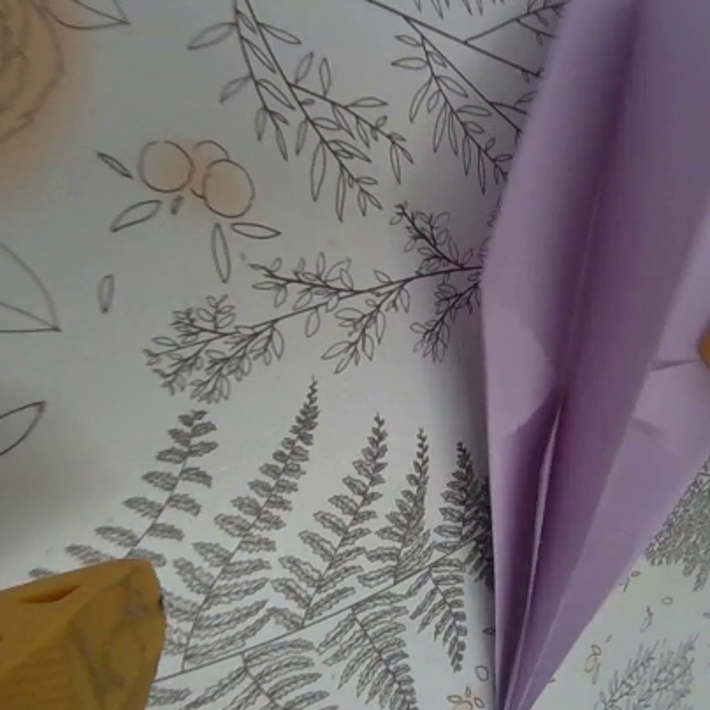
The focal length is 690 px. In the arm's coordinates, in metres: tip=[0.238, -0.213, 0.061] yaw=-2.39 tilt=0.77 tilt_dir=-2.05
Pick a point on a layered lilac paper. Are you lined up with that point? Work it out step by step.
Layered lilac paper: at (633, 227)
Spot straight below the gripper: (282, 476)
Offset right in the picture ≈ 0.083 m
Offset up in the picture ≈ 0.043 m
Picture right, in the arm's axes = (cos(yaw), sin(yaw)) = (cos(-2.39), sin(-2.39)) = (-0.731, -0.683)
Picture up, in the arm's axes = (-sin(yaw), cos(yaw)) = (0.683, -0.731)
Move = offset right × picture right + offset up × picture up = 0.083 × (-0.731, -0.683) + 0.043 × (0.683, -0.731) = (-0.031, -0.088) m
Target = tip + move = (0.238, -0.213) + (-0.031, -0.088) = (0.207, -0.301) m
Distance to move = √((-0.031)² + (-0.088)²) = 0.093 m
Lined up (within 0.02 m)? 0.093 ≥ 0.02, so no
